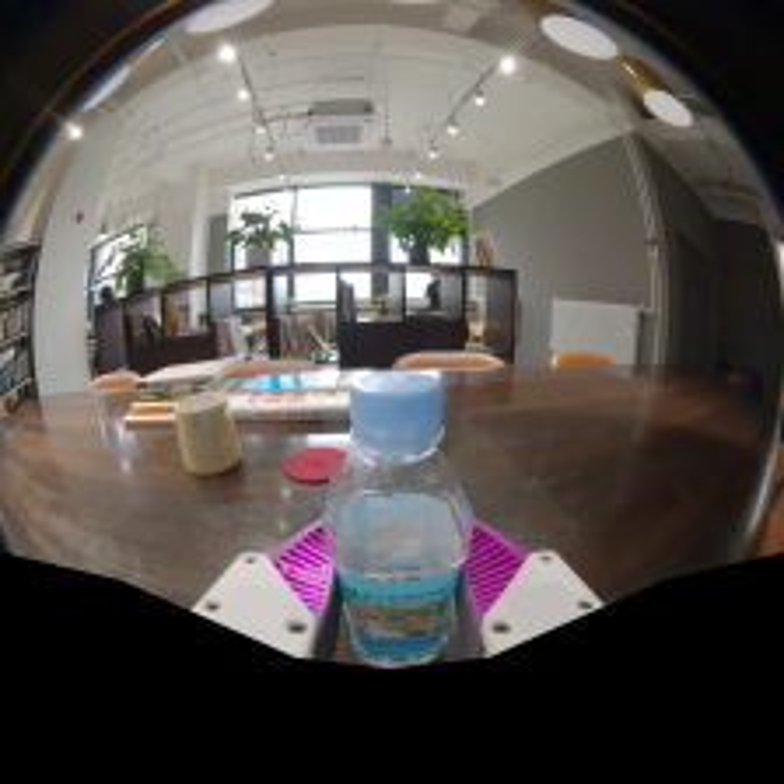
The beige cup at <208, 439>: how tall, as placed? 89 mm
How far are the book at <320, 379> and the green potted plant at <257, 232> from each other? 1538 mm
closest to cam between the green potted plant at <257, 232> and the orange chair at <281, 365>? the orange chair
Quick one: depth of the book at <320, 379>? 658 mm
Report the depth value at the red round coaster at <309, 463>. 377 mm
